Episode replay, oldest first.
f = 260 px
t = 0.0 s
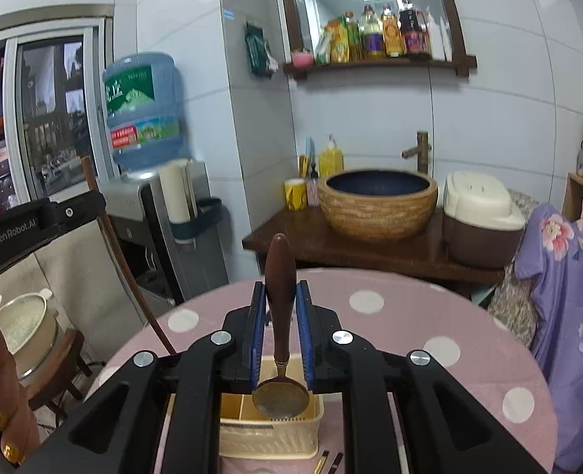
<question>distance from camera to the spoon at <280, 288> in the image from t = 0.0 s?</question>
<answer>About 119 mm</answer>
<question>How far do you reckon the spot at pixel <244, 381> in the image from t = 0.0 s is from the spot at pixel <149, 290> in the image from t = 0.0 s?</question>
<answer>About 967 mm</answer>
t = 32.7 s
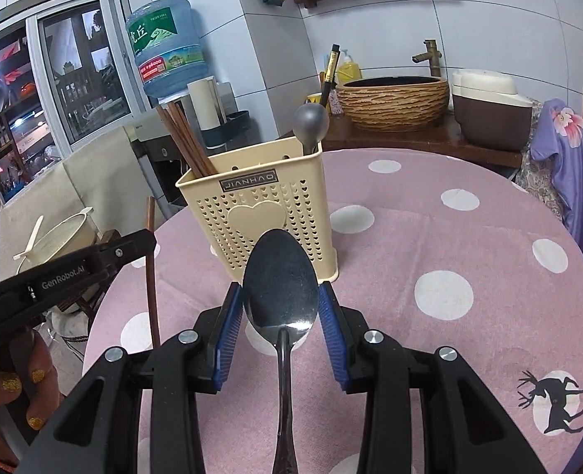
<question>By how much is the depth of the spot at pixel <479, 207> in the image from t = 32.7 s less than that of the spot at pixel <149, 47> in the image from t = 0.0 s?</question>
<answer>375 mm</answer>
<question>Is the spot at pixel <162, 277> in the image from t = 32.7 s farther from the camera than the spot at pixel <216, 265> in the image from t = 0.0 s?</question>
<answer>No</answer>
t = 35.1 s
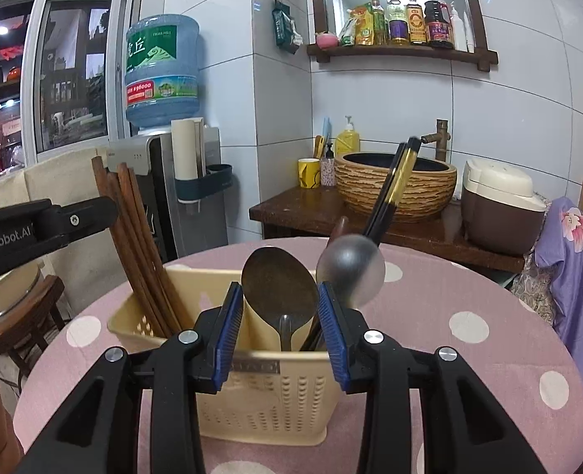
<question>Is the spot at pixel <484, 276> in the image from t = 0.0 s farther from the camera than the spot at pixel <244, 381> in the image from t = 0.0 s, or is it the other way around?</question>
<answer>The spot at pixel <484, 276> in the image from t = 0.0 s</answer>
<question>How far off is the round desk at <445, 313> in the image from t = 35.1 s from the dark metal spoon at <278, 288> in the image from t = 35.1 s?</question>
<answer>About 323 mm</answer>
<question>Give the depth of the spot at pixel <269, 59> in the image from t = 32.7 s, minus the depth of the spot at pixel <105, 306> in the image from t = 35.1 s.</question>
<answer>417 mm</answer>
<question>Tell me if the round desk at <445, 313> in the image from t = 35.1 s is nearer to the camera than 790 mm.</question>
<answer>Yes</answer>
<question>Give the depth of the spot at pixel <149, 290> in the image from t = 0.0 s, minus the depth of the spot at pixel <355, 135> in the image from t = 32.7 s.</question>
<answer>151 mm</answer>
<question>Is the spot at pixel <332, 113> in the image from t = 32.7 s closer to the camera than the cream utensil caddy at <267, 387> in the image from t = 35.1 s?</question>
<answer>No</answer>
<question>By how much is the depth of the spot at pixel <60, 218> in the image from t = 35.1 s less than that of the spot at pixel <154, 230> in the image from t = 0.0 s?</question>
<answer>599 mm</answer>
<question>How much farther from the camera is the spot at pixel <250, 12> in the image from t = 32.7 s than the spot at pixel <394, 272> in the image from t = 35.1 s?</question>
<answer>184 mm</answer>
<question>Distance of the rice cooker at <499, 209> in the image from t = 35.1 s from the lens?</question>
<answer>About 403 mm</answer>
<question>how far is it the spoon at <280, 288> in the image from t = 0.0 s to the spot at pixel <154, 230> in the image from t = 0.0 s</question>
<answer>About 692 mm</answer>
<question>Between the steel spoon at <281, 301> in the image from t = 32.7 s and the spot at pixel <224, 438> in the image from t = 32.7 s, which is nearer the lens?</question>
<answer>The steel spoon at <281, 301> in the image from t = 32.7 s</answer>
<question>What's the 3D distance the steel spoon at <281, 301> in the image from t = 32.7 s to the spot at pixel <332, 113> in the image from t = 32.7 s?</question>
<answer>About 1028 mm</answer>
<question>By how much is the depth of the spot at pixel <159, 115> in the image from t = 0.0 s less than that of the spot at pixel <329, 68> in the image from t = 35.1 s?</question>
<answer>244 mm</answer>
